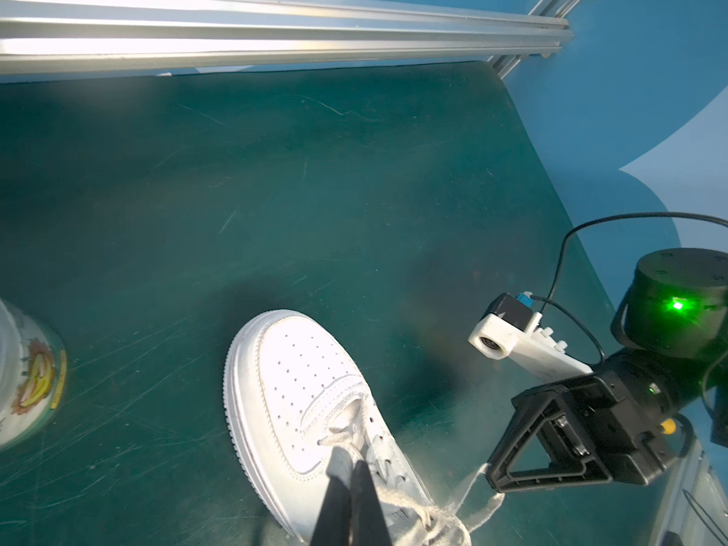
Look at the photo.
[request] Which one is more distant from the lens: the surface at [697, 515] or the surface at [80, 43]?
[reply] The surface at [697, 515]
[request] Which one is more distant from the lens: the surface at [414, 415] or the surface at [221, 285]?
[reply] The surface at [414, 415]
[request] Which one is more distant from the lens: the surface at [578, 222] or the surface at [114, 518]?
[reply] The surface at [578, 222]
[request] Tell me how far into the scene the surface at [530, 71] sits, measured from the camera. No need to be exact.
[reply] 58 cm
